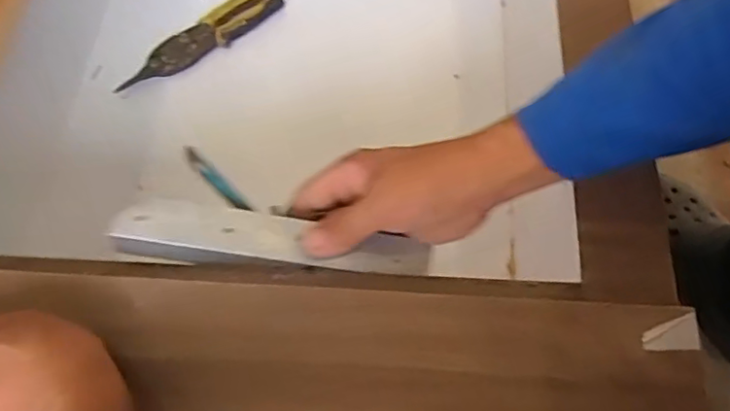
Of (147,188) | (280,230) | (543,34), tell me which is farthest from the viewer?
(543,34)

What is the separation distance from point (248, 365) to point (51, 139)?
1.553 ft

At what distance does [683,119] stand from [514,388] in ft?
0.60

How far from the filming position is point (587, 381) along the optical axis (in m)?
0.34

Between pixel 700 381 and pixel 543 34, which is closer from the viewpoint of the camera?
pixel 700 381

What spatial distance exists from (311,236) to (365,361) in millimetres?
90

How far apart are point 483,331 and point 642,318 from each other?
0.10 metres

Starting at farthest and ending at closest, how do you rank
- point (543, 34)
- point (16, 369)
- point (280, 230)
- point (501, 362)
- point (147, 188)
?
point (543, 34)
point (147, 188)
point (280, 230)
point (501, 362)
point (16, 369)

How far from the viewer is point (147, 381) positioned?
0.35 m

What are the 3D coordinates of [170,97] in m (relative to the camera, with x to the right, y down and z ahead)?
(-0.246, -0.137, 0.754)

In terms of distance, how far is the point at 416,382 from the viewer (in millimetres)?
349

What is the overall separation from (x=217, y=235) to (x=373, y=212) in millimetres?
103

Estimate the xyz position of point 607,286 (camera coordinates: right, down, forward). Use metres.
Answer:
(0.163, 0.054, 0.386)

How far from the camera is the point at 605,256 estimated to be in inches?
15.68

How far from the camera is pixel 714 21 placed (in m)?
0.32

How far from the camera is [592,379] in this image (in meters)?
0.34

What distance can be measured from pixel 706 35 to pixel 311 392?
0.990 feet

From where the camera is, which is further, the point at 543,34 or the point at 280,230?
the point at 543,34

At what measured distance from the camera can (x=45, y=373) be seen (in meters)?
0.31

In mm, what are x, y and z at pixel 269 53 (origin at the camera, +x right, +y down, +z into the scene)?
(-126, -201, 783)

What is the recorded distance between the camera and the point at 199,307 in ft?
1.22

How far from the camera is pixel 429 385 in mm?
348

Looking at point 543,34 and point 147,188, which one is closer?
point 147,188
